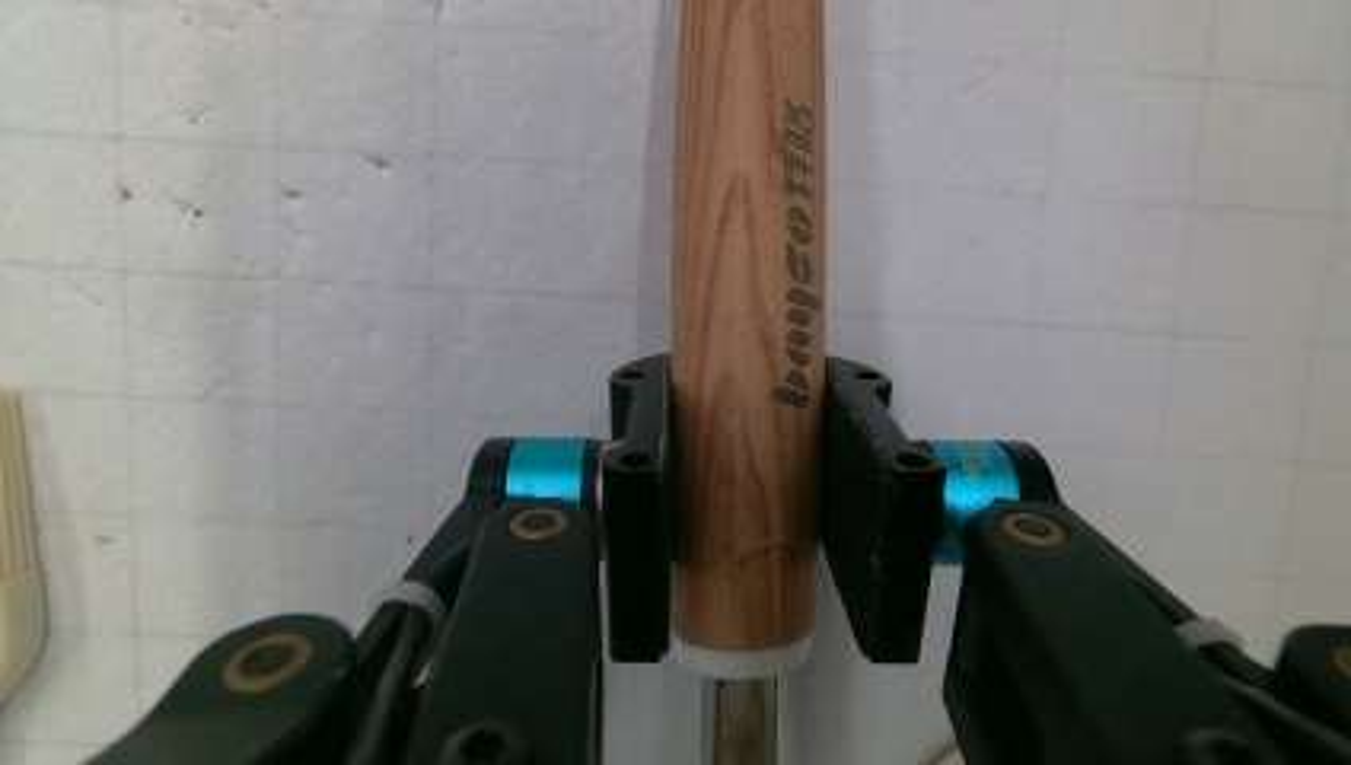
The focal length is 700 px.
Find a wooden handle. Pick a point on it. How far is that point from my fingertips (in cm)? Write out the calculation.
Where the fingertips would meet: at (735, 427), depth ~ 11.4 cm
Wooden handle: at (747, 320), depth ~ 8.1 cm
Ahead = object depth - fingertip depth = 8.1 - 11.4 = -3.3 cm
Right of the fingertips ~ -0.1 cm
Down from the fingertips ~ -1.5 cm
Total distance = sqrt(ahead**2 + right**2 + down**2) = sqrt((-3.3)**2 + (-0.1)**2 + (-1.5)**2) = 3.6 cm
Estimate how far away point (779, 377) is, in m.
0.082
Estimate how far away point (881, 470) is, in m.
0.070
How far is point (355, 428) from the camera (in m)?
0.109
